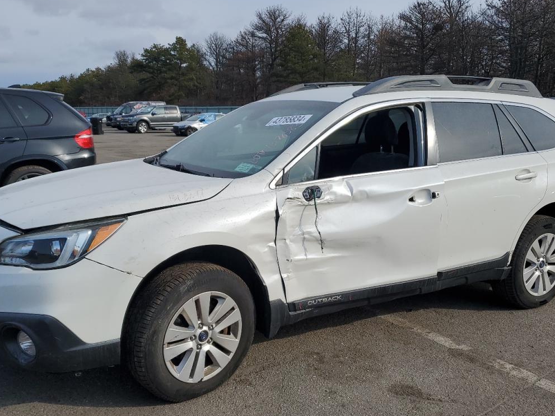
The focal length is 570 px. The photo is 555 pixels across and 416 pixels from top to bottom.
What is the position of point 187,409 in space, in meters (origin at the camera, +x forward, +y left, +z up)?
(3.10, 0.49, -1.11)

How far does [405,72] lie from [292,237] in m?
48.0

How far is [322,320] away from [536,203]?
75.8 inches

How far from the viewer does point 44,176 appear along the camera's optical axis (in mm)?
4042

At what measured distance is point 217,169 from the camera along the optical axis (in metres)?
3.70

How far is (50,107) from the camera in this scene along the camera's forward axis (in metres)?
7.67

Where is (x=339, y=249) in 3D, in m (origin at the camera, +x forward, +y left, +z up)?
(3.53, -0.39, -0.26)

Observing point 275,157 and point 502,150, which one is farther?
point 502,150

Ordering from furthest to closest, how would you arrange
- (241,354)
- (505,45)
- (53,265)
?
(505,45)
(241,354)
(53,265)

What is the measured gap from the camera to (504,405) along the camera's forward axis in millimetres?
3198

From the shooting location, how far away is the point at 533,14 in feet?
136

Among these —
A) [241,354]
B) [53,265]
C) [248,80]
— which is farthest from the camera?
[248,80]

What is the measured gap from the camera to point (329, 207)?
3.50m

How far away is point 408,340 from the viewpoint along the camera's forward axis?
4067mm

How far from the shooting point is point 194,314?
3061mm

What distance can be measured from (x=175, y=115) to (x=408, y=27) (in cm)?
2287

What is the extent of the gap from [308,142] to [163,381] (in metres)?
1.65

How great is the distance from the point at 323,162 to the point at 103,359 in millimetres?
1806

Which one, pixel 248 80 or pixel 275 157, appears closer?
pixel 275 157

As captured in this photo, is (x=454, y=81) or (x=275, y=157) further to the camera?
(x=454, y=81)

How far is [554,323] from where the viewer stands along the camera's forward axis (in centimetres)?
445

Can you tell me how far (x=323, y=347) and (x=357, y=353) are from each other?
24 centimetres

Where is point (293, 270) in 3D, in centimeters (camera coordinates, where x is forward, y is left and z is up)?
(339, -9, -38)
